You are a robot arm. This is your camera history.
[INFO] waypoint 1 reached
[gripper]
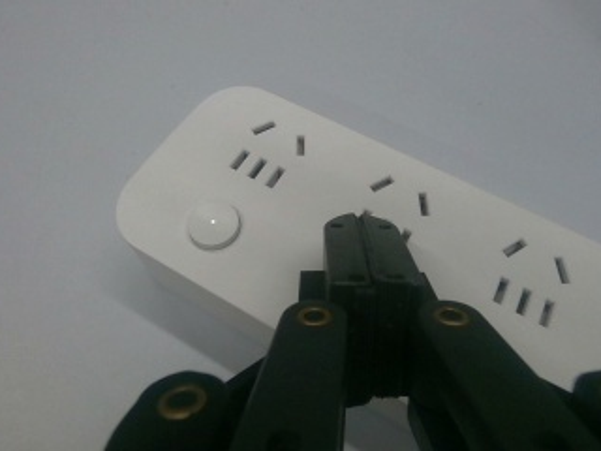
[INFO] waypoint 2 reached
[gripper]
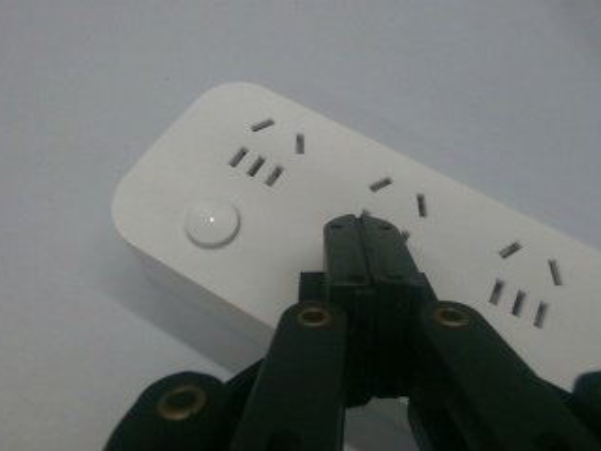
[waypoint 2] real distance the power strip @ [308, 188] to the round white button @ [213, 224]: 1.2 inches
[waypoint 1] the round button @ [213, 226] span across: 0.6 inches
